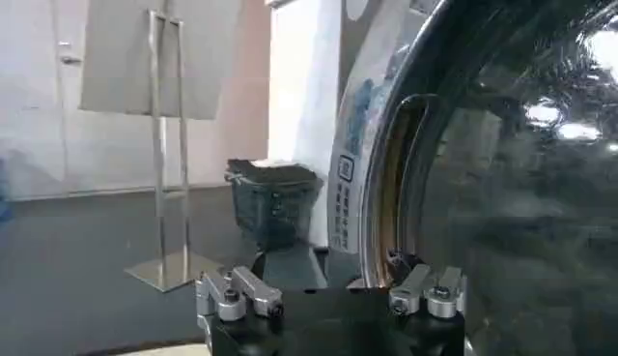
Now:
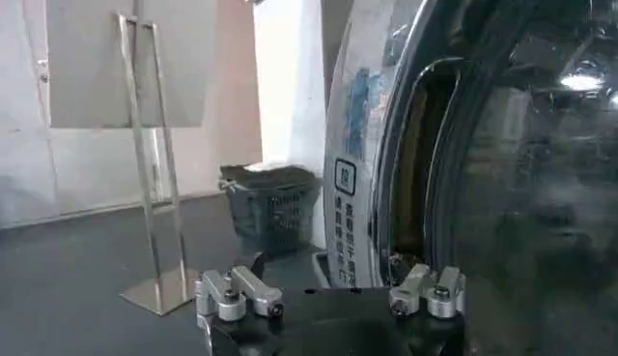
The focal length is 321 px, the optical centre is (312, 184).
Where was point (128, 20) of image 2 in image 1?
[158, 16]
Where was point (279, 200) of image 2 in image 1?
[281, 197]
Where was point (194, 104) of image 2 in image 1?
[210, 99]
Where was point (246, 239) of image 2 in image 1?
[247, 231]
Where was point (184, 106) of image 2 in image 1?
[201, 100]
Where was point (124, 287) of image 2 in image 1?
[129, 264]
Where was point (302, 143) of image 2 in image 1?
[307, 144]
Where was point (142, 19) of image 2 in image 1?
[170, 17]
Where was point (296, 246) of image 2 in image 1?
[293, 241]
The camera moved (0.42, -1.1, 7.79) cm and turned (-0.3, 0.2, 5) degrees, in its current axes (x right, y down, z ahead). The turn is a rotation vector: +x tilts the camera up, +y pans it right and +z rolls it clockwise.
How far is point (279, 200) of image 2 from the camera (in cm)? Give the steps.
In image 1: (281, 197)
Lens distortion: small
Corrected for the turn = (281, 197) rotated by (0.3, -0.2, -5) degrees = (281, 198)
Shift in x = 281 - 279 = 2 px, too small to triangulate
Estimated depth ≈ 147.7 cm
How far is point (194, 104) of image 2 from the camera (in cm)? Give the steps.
In image 1: (210, 99)
Lens distortion: small
Corrected for the turn = (210, 99) rotated by (0.3, -0.2, -5) degrees = (202, 106)
Shift in x = 202 - 194 = 8 px, too small to triangulate
Estimated depth ≈ 133.3 cm
